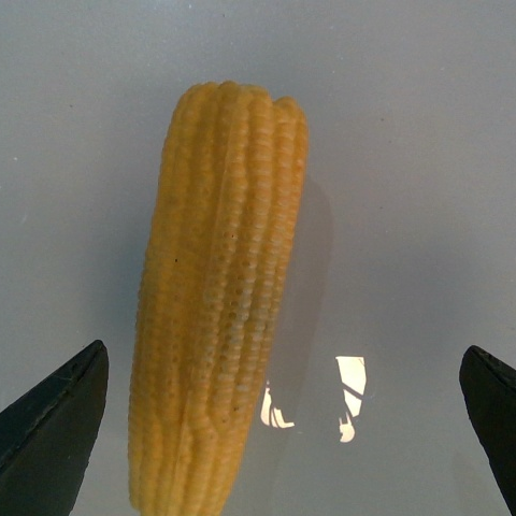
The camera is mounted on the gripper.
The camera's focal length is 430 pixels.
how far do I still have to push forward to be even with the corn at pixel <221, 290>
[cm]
3.5 centimeters.

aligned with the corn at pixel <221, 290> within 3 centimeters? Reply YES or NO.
YES.

